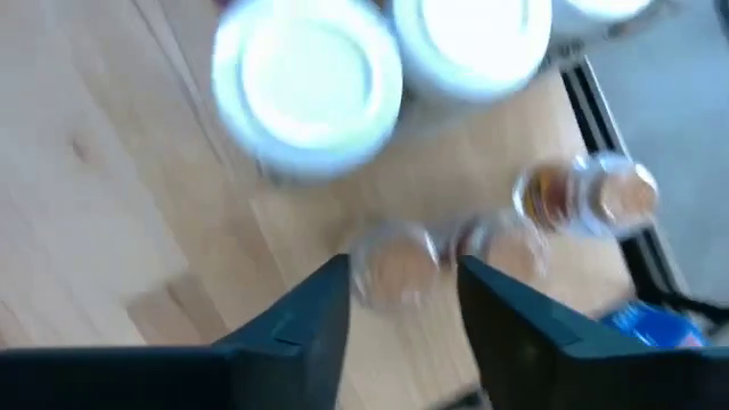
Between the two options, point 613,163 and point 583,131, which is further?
point 583,131

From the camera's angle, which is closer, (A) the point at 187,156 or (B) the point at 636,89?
(A) the point at 187,156

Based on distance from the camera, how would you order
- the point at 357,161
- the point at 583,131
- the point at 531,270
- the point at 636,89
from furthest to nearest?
the point at 636,89, the point at 583,131, the point at 531,270, the point at 357,161

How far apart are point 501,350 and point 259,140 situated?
69 mm

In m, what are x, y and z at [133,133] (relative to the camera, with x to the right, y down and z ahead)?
(-0.139, -0.043, 0.214)

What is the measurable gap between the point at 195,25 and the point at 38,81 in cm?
9.0

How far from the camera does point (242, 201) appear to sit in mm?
228

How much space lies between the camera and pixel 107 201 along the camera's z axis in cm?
21.2

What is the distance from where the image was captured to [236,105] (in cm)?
7.9

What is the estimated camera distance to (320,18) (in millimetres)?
84

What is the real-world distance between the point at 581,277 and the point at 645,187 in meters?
0.085

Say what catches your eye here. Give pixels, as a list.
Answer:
- jar (392,271)

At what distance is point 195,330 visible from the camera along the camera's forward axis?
0.223 meters

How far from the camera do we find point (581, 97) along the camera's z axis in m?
0.254

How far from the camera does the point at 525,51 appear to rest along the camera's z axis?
99 mm

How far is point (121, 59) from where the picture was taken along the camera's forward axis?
0.696 feet

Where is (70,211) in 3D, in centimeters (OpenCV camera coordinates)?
(-17.2, 0.2, 20.8)

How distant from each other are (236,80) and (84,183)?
0.188m
